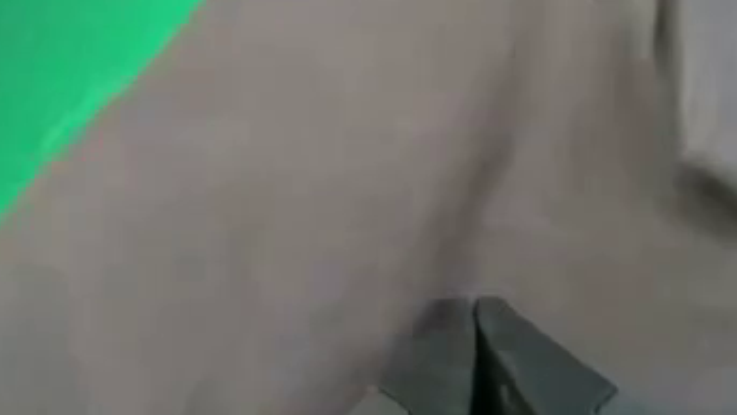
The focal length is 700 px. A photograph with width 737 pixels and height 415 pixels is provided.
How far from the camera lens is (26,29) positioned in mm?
248

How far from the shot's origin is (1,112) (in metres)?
0.235

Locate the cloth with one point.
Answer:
(334,140)

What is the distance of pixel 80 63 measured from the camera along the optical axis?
234 millimetres

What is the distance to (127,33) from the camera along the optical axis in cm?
23.4

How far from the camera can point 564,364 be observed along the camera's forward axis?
80mm

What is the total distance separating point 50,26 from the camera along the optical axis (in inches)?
9.65
